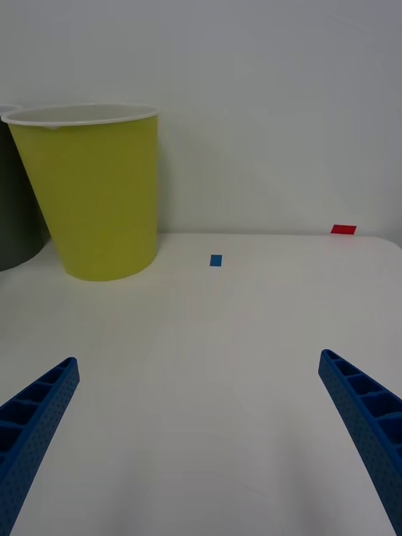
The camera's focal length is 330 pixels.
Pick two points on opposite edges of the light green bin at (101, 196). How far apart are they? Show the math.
Physical size ~ 26.5 cm
Edges: (79, 105), (79, 278)
Size in pixels = 278 - 105 = 173 px
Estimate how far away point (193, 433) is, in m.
0.290
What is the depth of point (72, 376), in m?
0.151
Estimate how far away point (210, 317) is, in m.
0.419
